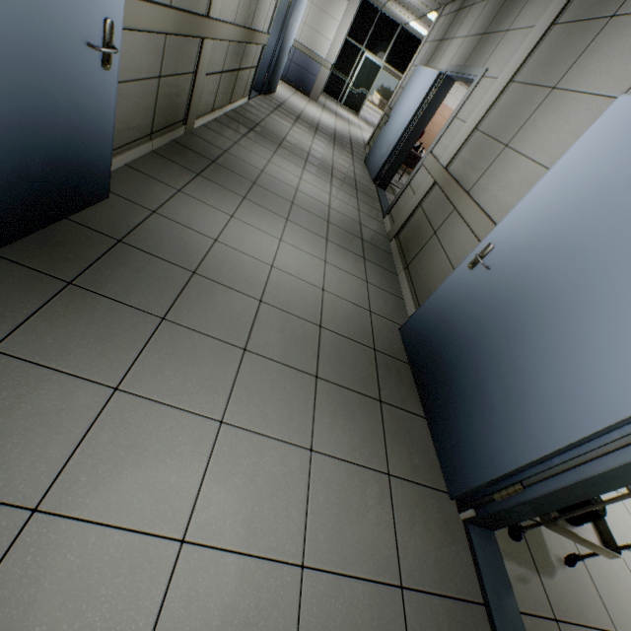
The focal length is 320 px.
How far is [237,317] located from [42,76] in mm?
1460

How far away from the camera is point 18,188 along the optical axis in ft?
5.08

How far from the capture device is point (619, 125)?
1688 mm

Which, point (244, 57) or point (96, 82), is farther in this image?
point (244, 57)

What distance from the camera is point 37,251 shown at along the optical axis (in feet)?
5.73

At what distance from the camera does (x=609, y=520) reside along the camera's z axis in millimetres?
2488

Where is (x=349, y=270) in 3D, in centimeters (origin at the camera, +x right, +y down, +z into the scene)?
(36, -48, 335)

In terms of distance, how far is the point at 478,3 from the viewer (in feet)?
17.0

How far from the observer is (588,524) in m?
1.95

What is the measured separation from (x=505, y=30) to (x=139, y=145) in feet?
14.8

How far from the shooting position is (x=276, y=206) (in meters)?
3.59

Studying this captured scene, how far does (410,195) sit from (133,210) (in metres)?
3.63

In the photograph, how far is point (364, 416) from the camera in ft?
6.67

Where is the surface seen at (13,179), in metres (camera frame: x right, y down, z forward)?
(-1.44, -0.65, 1.50)

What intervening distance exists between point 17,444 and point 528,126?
12.9 feet

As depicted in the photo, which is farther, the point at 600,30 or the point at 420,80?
the point at 420,80

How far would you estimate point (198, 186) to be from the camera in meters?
3.07

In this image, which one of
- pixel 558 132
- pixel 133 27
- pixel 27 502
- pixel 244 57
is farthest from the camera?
pixel 244 57

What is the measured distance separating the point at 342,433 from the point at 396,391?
67 cm

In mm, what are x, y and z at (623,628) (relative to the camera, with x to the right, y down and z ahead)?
(1801, 1829, 1844)

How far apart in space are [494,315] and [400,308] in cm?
132

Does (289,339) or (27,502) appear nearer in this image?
(27,502)

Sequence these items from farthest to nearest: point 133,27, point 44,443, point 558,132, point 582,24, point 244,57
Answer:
1. point 244,57
2. point 582,24
3. point 558,132
4. point 133,27
5. point 44,443
